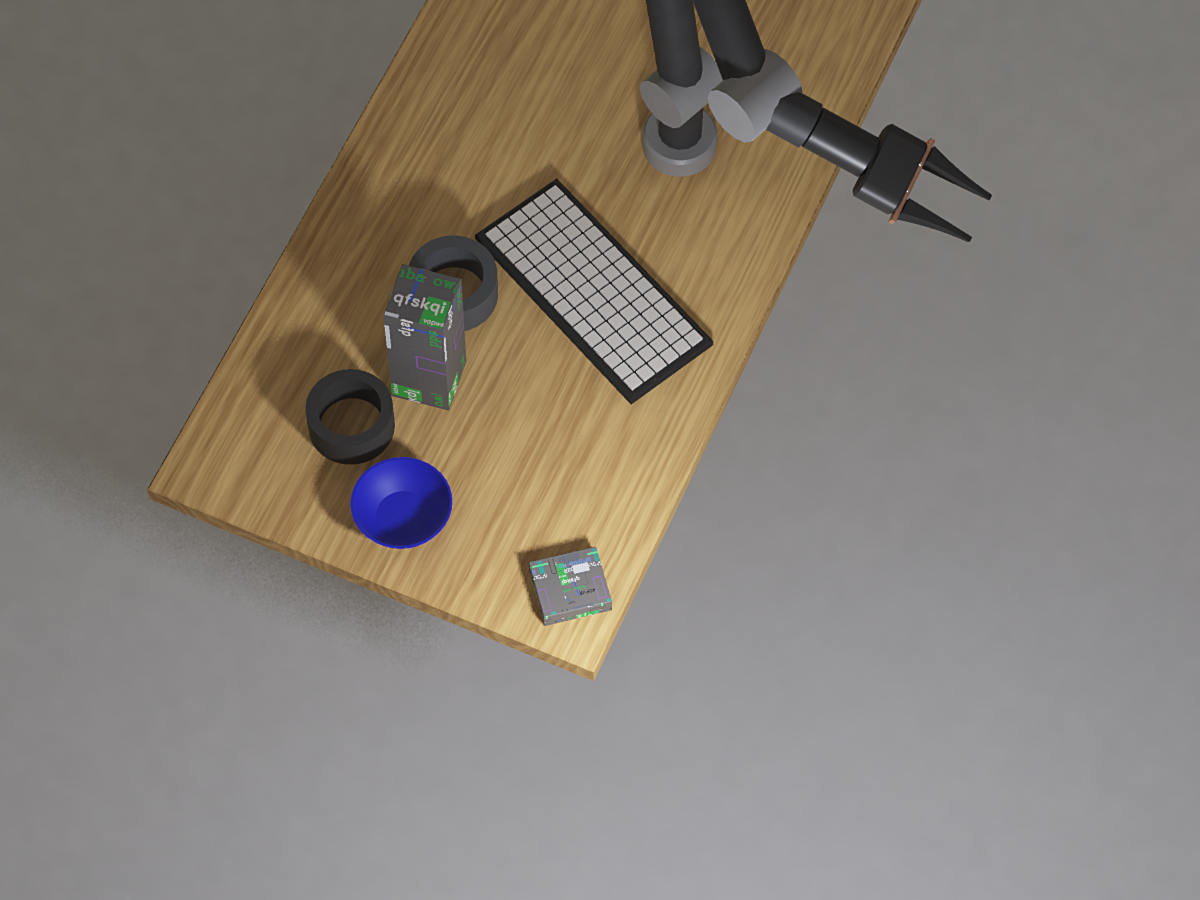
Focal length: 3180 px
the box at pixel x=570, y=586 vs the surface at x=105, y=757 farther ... surface at x=105, y=757
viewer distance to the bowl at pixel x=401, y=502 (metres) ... 3.8
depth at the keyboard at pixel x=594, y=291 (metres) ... 3.9
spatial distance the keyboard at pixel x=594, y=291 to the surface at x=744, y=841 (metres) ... 0.9
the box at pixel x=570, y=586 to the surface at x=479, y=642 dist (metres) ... 0.8
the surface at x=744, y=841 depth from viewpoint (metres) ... 4.3
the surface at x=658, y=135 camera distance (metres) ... 4.0
